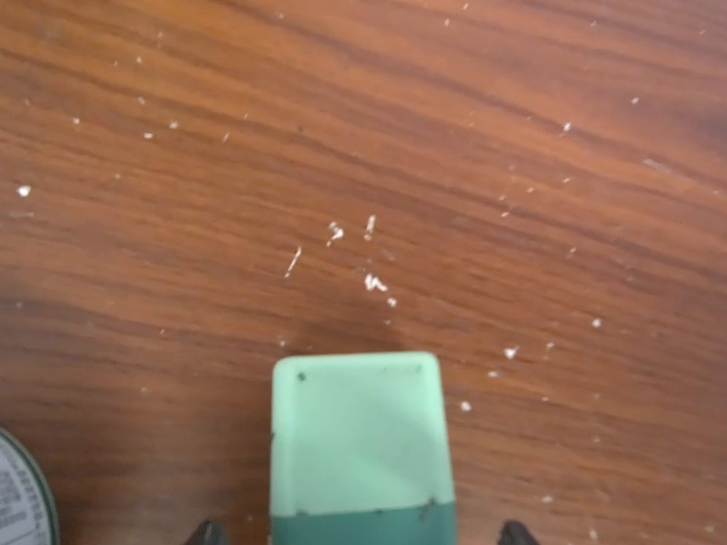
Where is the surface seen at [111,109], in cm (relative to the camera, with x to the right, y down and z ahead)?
(-7.6, -4.6, 14.3)

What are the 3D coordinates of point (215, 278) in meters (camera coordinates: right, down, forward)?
(-0.042, 0.002, 0.136)

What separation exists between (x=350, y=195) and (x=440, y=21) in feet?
0.235

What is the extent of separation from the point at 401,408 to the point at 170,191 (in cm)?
8.9

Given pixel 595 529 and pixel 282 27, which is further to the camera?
pixel 282 27

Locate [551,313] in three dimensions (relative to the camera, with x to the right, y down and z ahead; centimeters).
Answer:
(5.8, 1.2, 14.9)

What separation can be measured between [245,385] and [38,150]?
8.8 centimetres

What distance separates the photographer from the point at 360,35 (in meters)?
0.162

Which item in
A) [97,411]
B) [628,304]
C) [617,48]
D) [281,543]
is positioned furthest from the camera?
[617,48]

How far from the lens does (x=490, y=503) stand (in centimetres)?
13.4

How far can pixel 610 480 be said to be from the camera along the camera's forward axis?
14.1cm

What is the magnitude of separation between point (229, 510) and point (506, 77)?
15.3cm

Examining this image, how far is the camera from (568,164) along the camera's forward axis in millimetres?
162

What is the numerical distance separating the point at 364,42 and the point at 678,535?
0.170 metres

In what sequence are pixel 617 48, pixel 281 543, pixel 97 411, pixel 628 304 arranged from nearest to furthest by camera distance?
pixel 281 543 < pixel 97 411 < pixel 628 304 < pixel 617 48

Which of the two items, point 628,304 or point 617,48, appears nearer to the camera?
point 628,304

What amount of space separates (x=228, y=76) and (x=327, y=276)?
0.069 meters

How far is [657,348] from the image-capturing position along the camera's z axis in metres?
0.152

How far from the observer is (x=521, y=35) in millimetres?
172

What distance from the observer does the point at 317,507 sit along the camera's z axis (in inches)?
3.94

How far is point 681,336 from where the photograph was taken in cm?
15.4

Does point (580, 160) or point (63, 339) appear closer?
point (63, 339)

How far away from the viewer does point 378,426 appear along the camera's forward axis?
106mm
